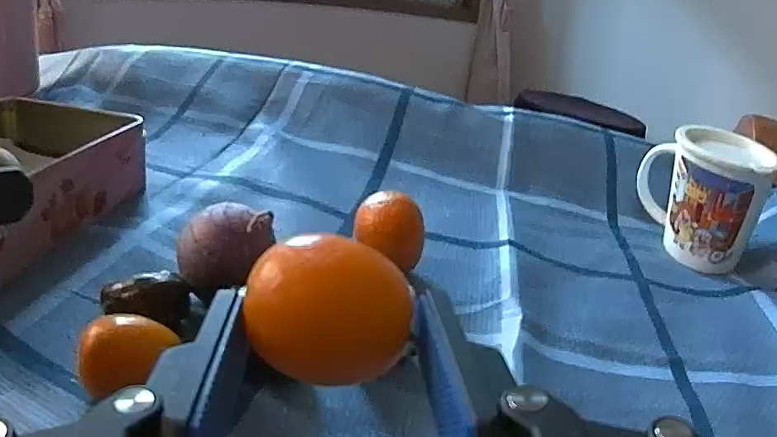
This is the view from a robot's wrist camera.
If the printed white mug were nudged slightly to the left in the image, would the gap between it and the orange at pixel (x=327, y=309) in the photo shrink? Yes
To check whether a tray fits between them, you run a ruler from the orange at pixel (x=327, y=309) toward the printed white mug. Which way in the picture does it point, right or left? Right
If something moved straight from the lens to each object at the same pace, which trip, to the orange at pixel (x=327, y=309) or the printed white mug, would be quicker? The orange
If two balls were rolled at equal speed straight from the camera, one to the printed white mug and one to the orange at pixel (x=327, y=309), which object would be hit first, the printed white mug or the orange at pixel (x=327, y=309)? The orange
